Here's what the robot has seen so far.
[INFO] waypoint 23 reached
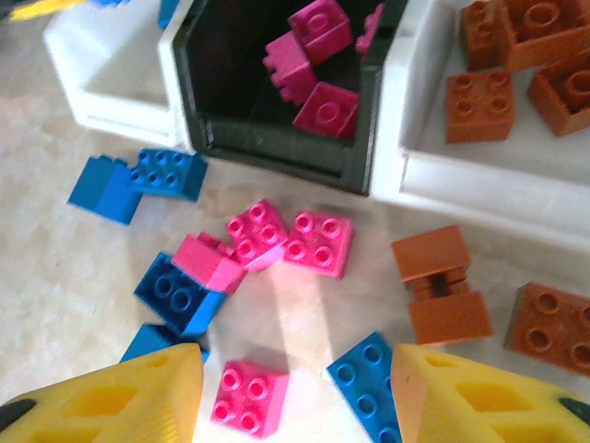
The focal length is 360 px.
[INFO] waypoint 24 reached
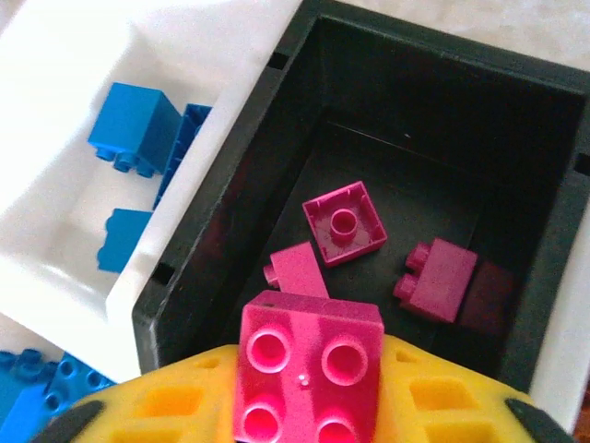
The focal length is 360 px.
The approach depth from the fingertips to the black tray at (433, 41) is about 8.1 cm.
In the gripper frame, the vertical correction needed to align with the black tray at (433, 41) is 7.6 cm up.
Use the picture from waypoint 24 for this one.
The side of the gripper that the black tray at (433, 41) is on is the right.
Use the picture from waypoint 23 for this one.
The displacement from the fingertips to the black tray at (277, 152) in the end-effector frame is 1.0 cm to the left, 2.0 cm up and 13.5 cm forward.
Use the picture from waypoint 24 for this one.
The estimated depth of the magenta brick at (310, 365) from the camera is 7.9 cm.
